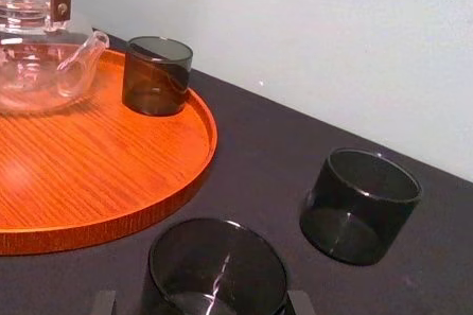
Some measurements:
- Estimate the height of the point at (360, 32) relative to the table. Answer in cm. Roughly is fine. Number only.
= 10
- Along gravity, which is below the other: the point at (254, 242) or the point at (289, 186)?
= point at (289, 186)
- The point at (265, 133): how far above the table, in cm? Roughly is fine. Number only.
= 0
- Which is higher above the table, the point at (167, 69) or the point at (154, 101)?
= point at (167, 69)
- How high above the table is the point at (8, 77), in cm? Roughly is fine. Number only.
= 4
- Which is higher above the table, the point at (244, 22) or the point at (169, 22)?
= point at (244, 22)
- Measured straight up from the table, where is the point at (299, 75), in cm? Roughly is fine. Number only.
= 4
